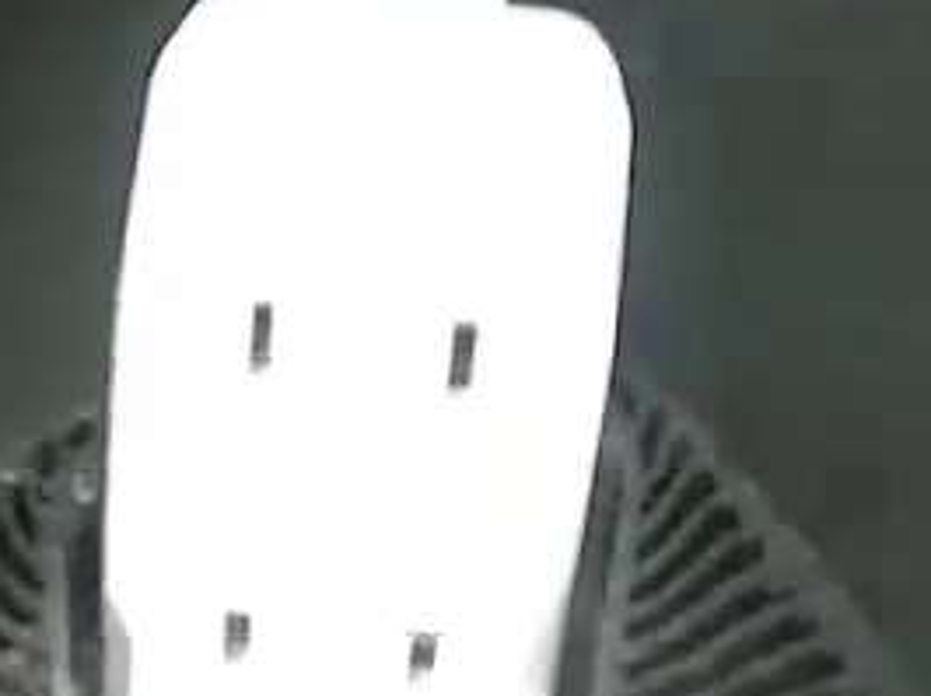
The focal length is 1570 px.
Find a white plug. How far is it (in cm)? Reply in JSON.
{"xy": [369, 299], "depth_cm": 11.2}
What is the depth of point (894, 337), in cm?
30.2
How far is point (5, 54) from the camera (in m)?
0.259
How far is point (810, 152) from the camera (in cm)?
29.6
